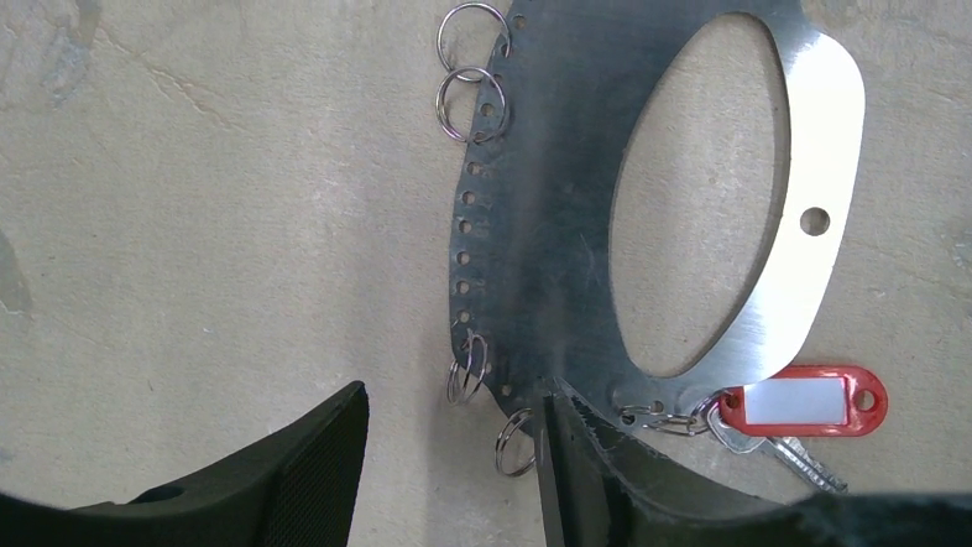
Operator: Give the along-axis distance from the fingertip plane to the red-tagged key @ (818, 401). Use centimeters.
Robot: 0.7 centimeters.
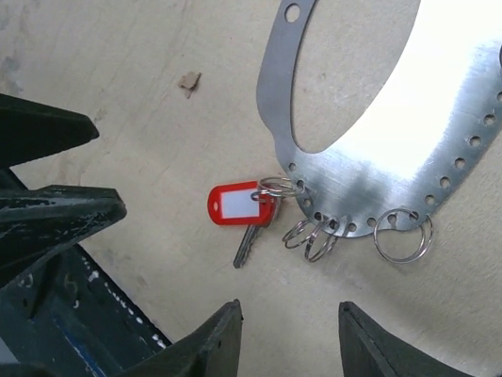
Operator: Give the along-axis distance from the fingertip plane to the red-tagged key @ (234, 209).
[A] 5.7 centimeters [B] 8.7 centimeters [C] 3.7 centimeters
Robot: [B]
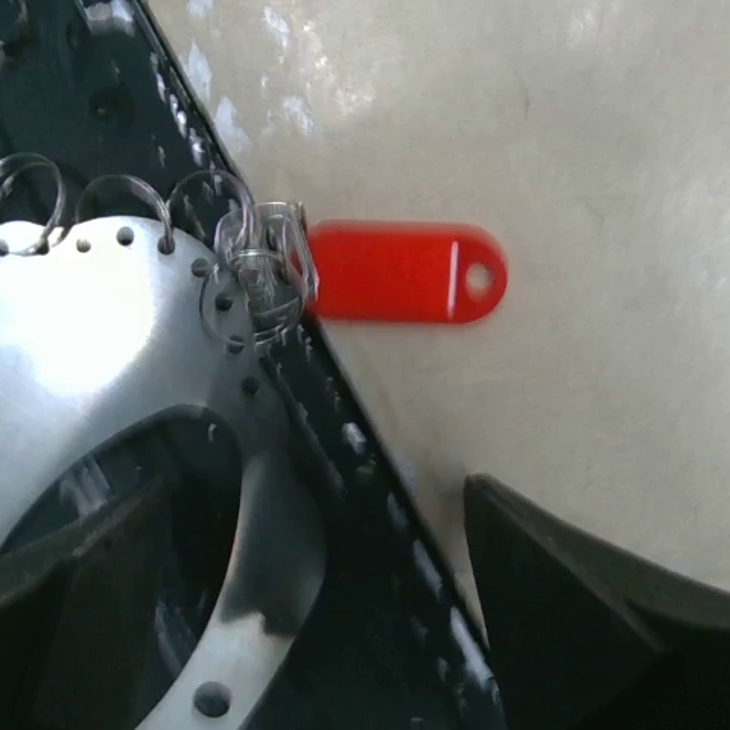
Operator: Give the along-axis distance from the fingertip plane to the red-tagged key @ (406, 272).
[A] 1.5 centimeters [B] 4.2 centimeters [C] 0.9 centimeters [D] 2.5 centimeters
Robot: [B]
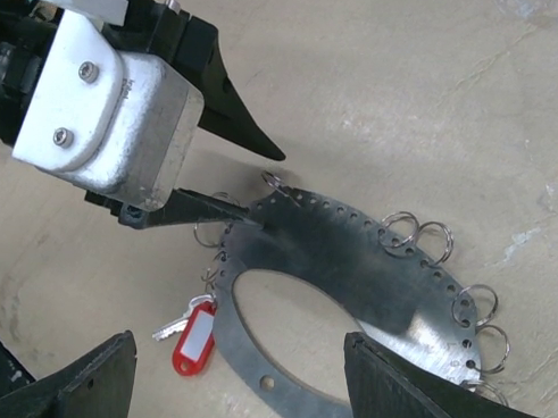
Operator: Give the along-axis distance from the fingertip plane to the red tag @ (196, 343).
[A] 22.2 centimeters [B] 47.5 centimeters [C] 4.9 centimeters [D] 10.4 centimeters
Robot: [D]
